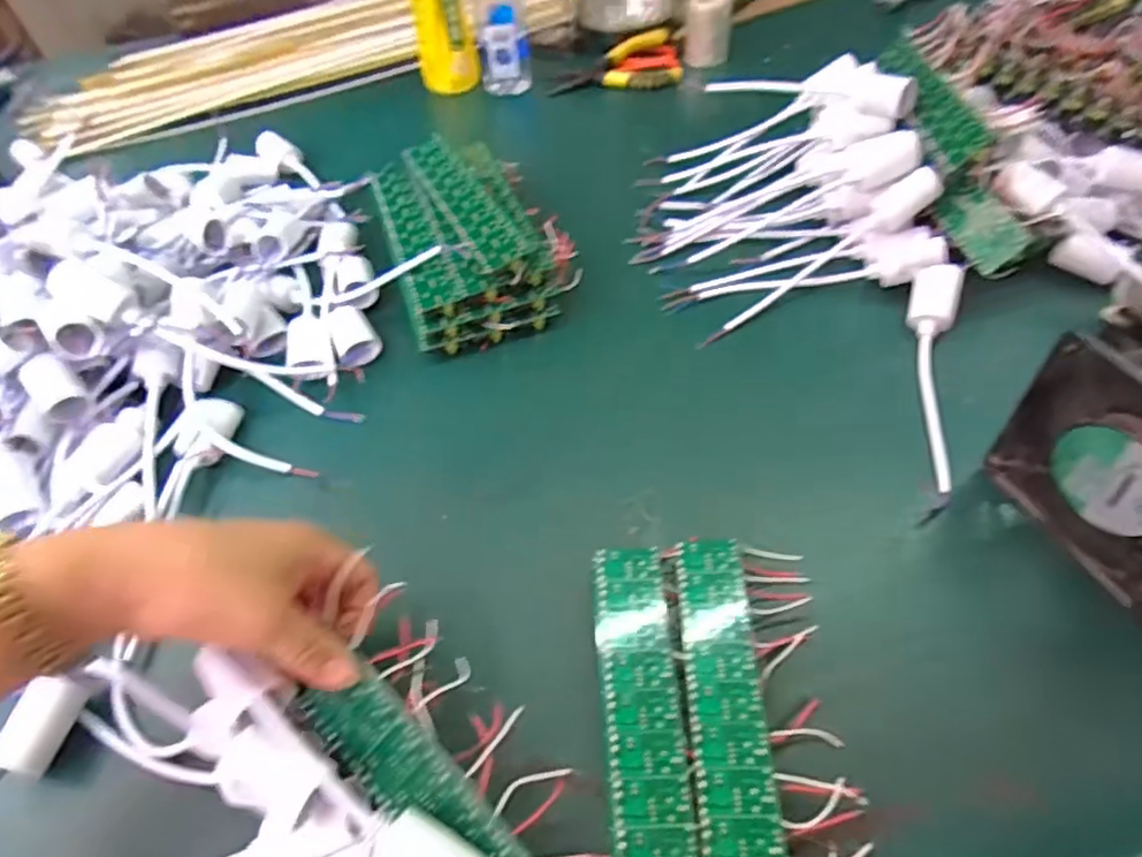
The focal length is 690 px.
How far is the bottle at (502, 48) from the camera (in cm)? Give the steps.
Endpoints: (501, 0), (509, 96)
Real size ≈ 10.9 cm
Size in pixels = √((509 − 501)² + (96 − 0)²) = 96 px
Depth = focal length × real size ÷ size in pixels = 690 × 10.9 ÷ 96 = 78.3 cm
